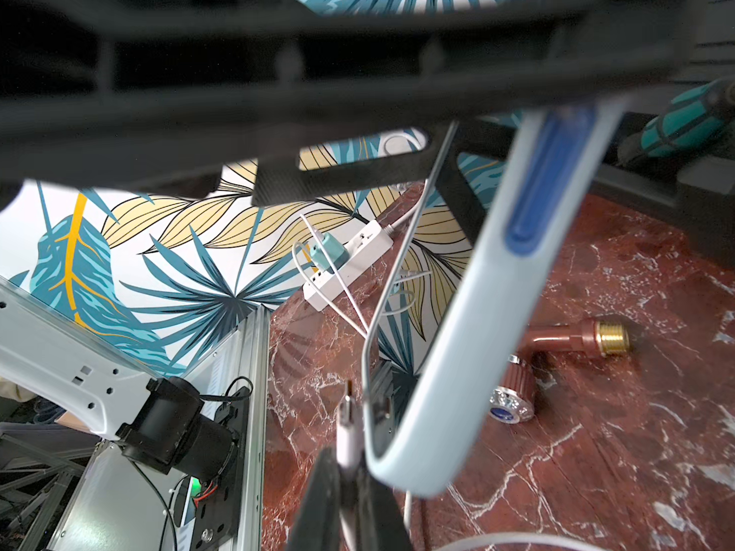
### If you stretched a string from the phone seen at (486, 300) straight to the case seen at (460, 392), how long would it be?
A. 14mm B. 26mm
A.

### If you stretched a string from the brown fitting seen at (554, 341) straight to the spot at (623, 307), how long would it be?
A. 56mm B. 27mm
A.

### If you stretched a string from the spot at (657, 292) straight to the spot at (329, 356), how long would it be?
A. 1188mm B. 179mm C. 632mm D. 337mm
D.

